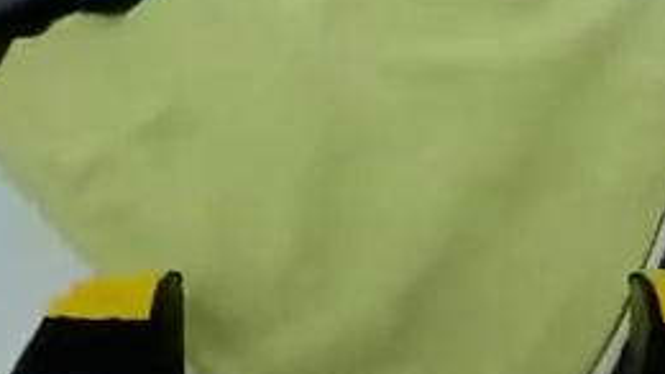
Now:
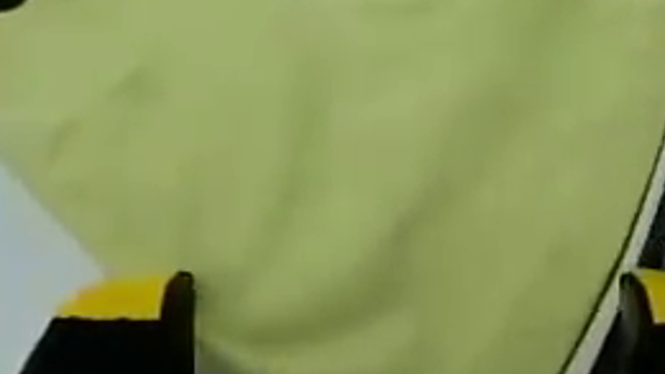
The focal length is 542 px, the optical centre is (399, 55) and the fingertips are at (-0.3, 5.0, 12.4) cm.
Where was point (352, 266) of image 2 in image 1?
[367, 320]
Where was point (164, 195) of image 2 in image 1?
[186, 239]
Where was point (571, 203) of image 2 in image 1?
[577, 268]
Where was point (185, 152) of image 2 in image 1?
[209, 199]
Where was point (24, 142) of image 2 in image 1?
[44, 173]
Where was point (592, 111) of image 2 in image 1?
[600, 182]
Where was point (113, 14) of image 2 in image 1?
[140, 53]
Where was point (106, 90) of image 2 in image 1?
[130, 131]
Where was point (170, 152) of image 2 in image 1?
[193, 198]
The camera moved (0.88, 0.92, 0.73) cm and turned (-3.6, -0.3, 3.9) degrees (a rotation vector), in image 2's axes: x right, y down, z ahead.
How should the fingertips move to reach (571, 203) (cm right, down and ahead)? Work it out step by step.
Match in image 1: (577, 268)
Lens distortion: too large to triangulate
Depth by eye ≈ 13.3 cm
Right of the camera ≈ 4.5 cm
Down from the camera ≈ 3.9 cm
From the fingertips = (right, down, depth) - fingertips = (4.5, 3.9, 13.3) - (-0.3, 5.0, 12.4) = (4.8, -1.1, 0.9) cm
If I closed now, would that point be between the fingertips? maybe
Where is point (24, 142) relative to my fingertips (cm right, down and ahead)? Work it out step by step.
Match in image 1: (44, 173)
Lens distortion: too large to triangulate
Depth by eye ≈ 14.3 cm
Right of the camera ≈ -12.2 cm
Down from the camera ≈ 2.8 cm
From the fingertips = (right, down, depth) - fingertips = (-12.2, 2.8, 14.3) - (-0.3, 5.0, 12.4) = (-11.9, -2.2, 1.9) cm
If I closed now, would that point be between the fingertips? no
